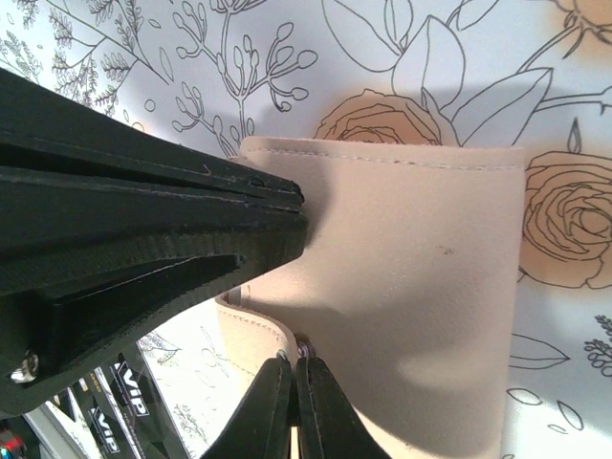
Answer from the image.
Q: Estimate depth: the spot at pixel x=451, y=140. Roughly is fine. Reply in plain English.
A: From where the picture was taken, the spot at pixel x=451, y=140 is about 0.09 m away.
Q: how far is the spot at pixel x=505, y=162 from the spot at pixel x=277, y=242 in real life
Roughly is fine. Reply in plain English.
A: Going straight from the spot at pixel x=277, y=242 to the spot at pixel x=505, y=162 covers 0.05 m.
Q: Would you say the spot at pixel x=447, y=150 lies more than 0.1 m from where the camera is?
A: No.
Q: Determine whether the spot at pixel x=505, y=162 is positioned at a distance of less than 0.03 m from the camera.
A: No.
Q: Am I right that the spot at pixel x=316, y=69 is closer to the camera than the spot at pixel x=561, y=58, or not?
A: No.
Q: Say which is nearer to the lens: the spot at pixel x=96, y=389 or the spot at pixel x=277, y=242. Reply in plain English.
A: Comparing the spot at pixel x=96, y=389 with the spot at pixel x=277, y=242, the nearer to the camera is the spot at pixel x=277, y=242.
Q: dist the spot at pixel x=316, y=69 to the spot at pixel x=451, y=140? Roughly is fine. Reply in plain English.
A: The spot at pixel x=451, y=140 lies at a distance from the spot at pixel x=316, y=69 of about 0.04 m.
